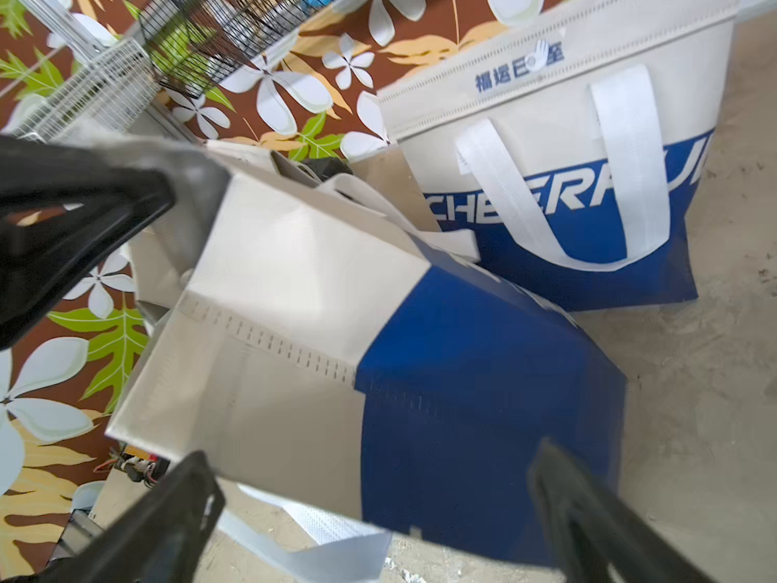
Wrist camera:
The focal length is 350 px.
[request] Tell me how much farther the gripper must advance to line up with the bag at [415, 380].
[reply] 0.057 meters.
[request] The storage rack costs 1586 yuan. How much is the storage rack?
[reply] The storage rack costs 1586 yuan.
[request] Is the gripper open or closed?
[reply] It's open
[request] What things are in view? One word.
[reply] Bags
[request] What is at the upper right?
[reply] A blue and white tote bag
